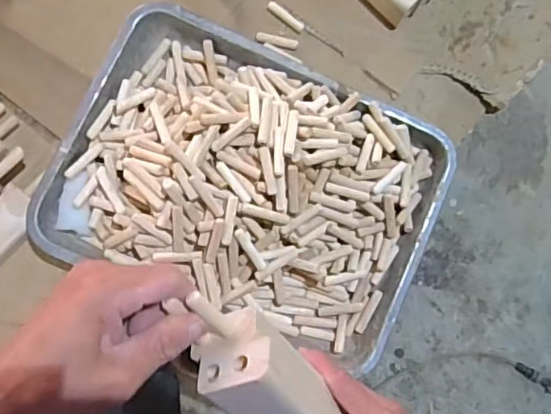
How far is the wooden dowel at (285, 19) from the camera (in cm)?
67.6
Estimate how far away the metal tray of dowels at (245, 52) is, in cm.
61.6
